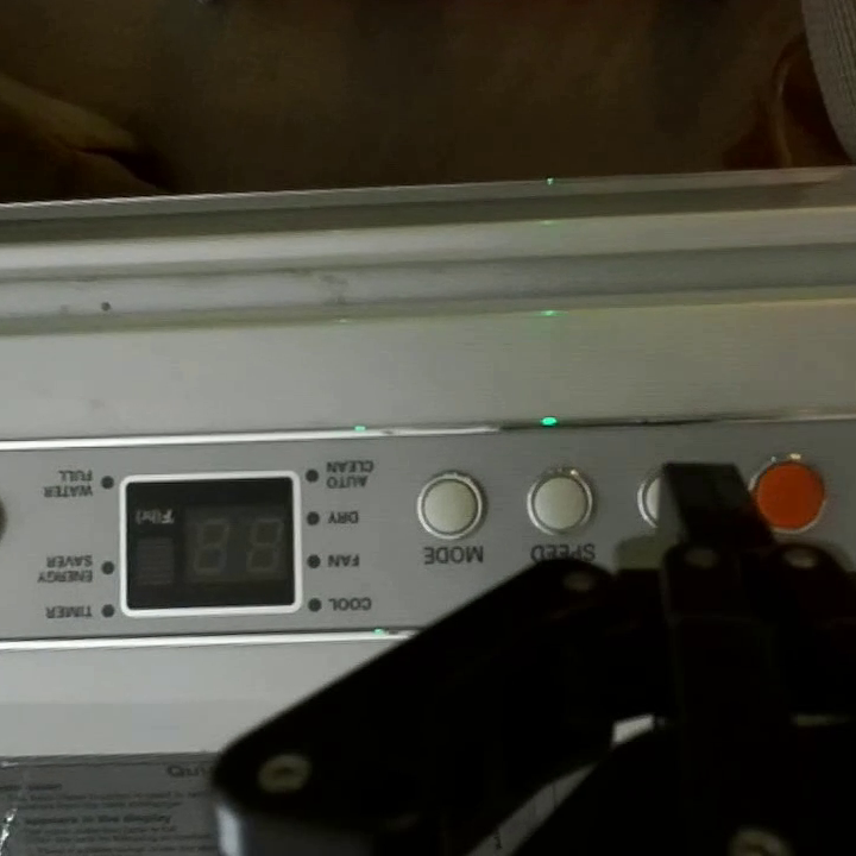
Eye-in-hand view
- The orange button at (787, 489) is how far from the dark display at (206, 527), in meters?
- about 0.135 m
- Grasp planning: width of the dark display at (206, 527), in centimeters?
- about 4.0 cm
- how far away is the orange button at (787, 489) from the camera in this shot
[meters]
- about 0.199 m
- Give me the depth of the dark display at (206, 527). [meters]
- about 0.205 m
